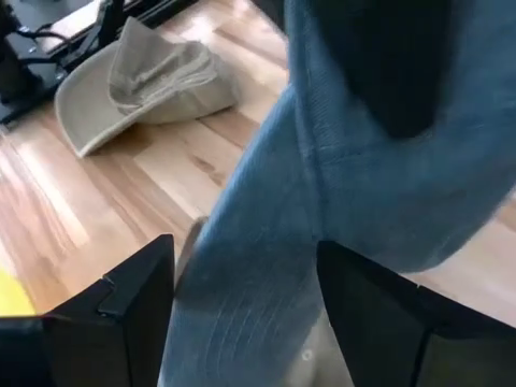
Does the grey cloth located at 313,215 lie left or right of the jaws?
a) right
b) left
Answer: a
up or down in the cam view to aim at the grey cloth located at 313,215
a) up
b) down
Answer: a
